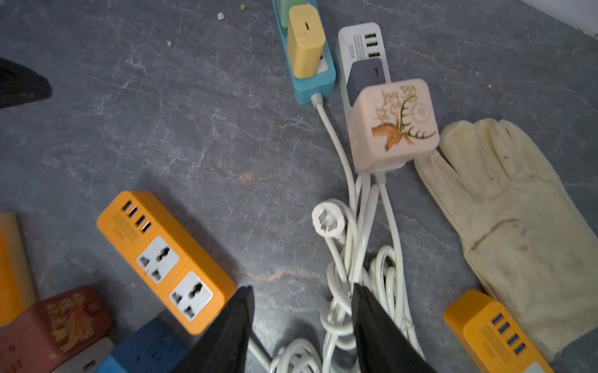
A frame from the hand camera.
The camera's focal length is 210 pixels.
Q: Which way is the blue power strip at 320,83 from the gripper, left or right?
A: Right
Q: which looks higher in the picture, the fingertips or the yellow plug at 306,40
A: The yellow plug at 306,40
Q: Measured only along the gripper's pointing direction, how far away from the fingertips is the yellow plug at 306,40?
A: About 16.4 cm
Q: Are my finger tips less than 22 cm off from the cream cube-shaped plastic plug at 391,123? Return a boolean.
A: True
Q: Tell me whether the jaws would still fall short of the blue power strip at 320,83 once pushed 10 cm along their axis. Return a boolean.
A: True
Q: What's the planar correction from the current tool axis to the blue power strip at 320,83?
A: Right by 2.2 cm / up by 7.6 cm
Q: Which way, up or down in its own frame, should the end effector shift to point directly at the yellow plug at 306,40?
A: Up
